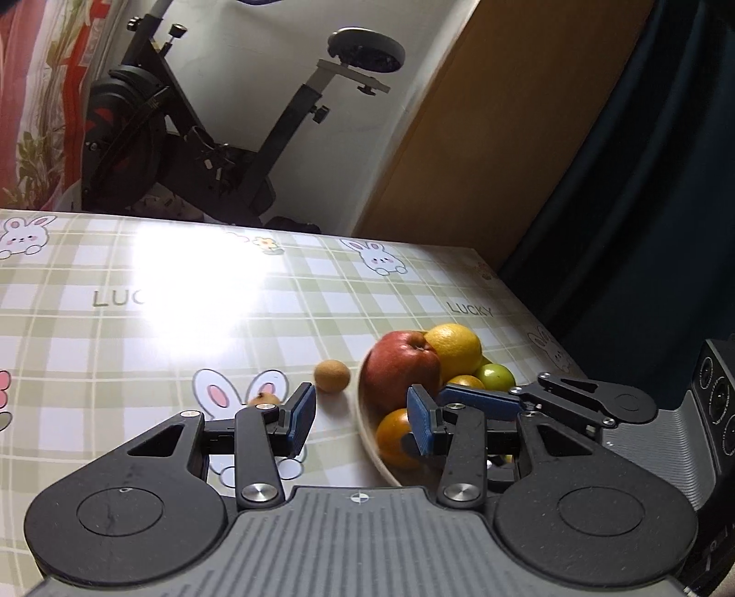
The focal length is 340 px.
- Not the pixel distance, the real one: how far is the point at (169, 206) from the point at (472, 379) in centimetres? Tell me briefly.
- Somewhere around 117.1 cm.
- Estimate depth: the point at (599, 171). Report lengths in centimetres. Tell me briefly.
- Estimated at 50.9 cm.
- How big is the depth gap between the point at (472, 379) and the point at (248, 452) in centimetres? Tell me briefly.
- Roughly 20.4 cm.
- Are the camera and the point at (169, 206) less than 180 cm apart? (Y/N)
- Y.
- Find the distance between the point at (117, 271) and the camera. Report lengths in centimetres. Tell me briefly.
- Roughly 26.1 cm.
